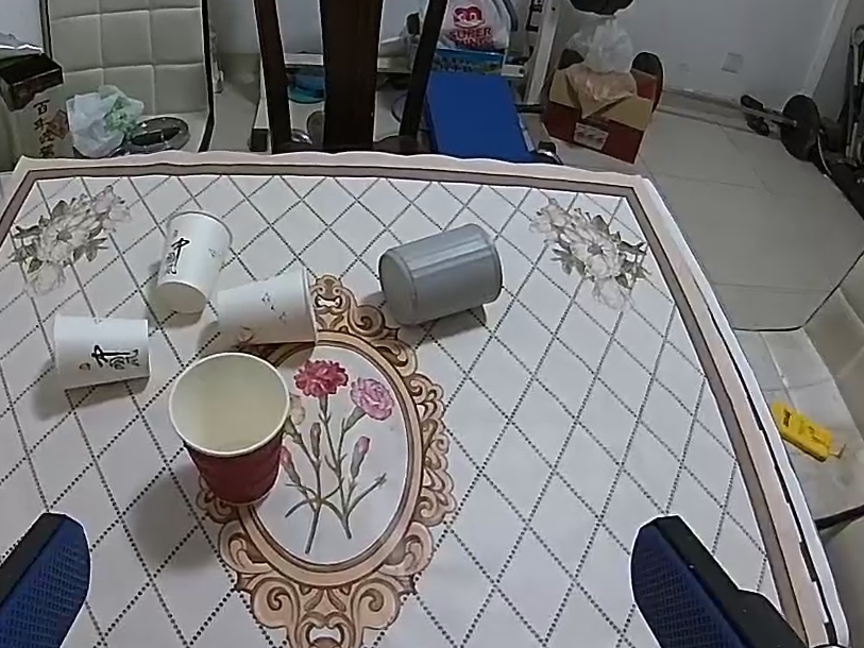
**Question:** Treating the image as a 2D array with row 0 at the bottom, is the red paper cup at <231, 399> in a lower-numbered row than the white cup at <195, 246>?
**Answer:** Yes

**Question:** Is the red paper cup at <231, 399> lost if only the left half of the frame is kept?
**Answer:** No

